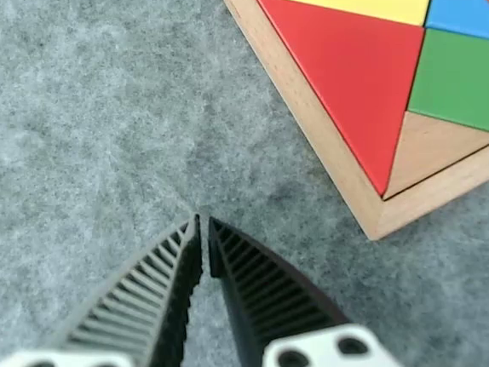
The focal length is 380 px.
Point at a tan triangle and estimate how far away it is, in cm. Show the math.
Pixel: (432, 144)
Opposite edges: (414, 113), (442, 167)
Size in pixels = √((442 − 414)² + (167 − 113)²) = 61 px
Physical size ≈ 2.3 cm
Depth = focal length × physical size / size in pixels = 380 × 2.3 / 61 = 14.3 cm
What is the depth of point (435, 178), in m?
0.14
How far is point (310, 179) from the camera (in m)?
0.15
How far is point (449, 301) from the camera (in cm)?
14.0
